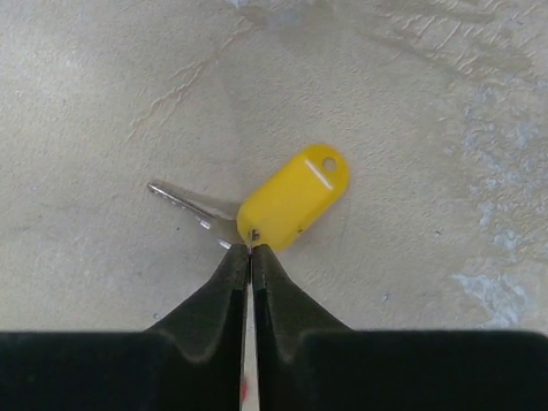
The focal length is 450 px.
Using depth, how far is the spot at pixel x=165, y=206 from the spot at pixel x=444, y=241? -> about 11.0 cm
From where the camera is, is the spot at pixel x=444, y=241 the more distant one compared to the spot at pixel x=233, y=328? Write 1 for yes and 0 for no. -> 1
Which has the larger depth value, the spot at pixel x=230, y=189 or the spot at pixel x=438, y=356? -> the spot at pixel x=230, y=189
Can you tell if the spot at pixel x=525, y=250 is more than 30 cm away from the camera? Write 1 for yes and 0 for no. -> 0
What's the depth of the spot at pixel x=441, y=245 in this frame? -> about 17.9 cm
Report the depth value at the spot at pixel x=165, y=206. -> about 17.7 cm
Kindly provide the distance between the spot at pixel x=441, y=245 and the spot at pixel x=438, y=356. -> about 15.4 cm
